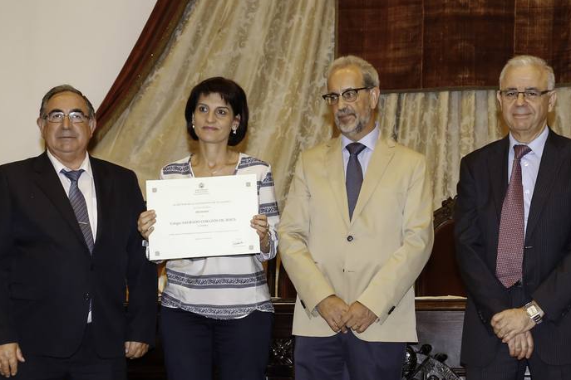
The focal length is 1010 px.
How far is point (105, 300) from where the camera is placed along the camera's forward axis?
3.28 meters

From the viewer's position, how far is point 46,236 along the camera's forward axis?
326cm

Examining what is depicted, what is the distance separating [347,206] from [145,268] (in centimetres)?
72

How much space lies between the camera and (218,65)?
20.4 ft

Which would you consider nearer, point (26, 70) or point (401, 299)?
point (401, 299)

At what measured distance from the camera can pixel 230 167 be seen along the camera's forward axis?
339 centimetres

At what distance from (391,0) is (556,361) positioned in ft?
11.1

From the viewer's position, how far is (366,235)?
321 cm

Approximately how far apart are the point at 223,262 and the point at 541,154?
1.06 meters

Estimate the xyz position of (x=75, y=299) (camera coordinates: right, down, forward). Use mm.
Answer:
(-662, 348, 3214)

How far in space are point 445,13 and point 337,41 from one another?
647 mm

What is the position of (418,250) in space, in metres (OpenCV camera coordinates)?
(0.42, 0.19, 3.15)

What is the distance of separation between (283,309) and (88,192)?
832 millimetres

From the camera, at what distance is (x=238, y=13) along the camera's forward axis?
6.21m

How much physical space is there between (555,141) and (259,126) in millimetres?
3153

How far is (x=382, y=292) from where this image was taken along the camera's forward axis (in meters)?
3.08

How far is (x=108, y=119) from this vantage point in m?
6.26

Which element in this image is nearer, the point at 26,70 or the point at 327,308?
the point at 327,308

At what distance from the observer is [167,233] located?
3221 mm

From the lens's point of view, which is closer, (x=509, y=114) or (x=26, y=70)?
(x=509, y=114)

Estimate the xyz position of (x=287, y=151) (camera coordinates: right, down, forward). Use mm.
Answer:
(11, -229, 6095)
